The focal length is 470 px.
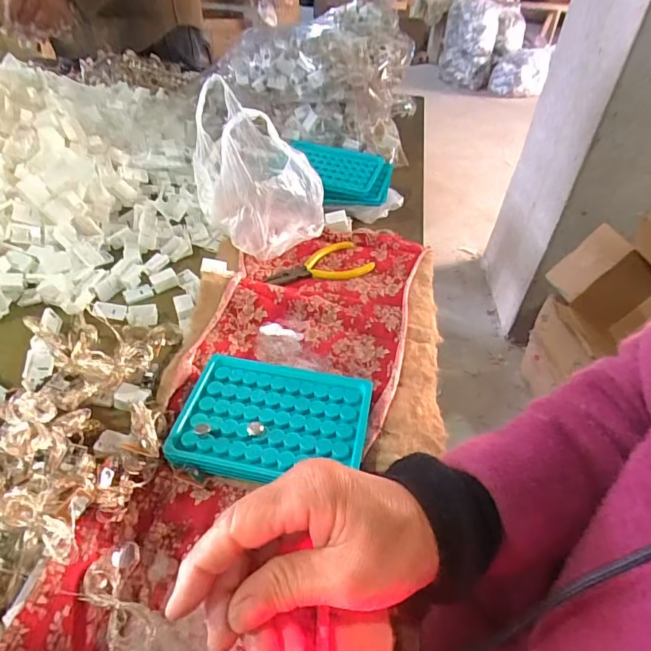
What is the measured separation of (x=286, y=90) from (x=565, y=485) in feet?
2.025

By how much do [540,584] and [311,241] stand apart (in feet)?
1.260

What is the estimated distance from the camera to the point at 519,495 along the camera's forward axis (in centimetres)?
26.1

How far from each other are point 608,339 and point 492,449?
3.064ft

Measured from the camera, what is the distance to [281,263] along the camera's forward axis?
517 millimetres

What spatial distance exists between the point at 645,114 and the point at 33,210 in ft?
3.812

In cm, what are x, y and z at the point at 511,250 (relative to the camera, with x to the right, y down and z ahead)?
(58.3, -23.4, 147.3)

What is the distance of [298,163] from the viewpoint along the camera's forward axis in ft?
1.494

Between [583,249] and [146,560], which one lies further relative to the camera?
[583,249]

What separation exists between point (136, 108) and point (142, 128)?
2.29 inches

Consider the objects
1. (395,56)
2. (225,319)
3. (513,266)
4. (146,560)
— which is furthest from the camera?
(513,266)

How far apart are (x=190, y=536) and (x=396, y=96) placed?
24.78 inches

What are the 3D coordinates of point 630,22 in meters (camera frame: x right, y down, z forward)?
(0.614, -0.610, 0.950)

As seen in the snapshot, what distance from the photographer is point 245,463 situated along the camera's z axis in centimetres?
32.0

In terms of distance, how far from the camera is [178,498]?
312mm

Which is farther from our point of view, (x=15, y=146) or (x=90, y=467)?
(x=15, y=146)

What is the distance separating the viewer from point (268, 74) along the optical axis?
67.8 centimetres

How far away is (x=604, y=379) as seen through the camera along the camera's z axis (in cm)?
33.5

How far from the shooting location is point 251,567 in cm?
23.9

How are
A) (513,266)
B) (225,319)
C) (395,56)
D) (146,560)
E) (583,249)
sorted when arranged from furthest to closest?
(513,266)
(583,249)
(395,56)
(225,319)
(146,560)

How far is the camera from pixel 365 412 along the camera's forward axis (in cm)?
35.4

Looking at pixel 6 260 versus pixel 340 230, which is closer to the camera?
pixel 6 260

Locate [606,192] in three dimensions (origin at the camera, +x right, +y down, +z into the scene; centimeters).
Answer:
(66.8, -31.6, 111.9)
